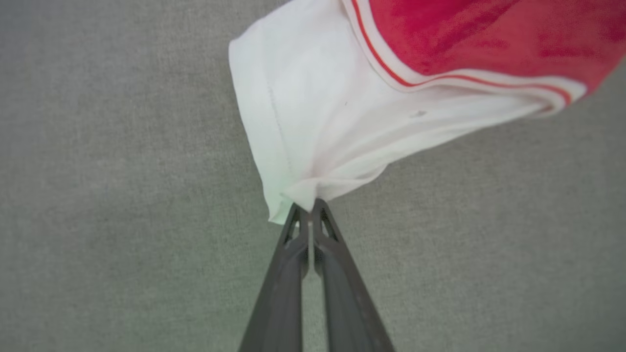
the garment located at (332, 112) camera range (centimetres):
12.3
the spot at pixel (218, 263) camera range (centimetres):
13.6
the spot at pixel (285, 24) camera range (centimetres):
13.1
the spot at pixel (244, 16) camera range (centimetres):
15.2
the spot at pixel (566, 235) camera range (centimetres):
14.4
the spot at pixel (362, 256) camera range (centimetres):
13.9
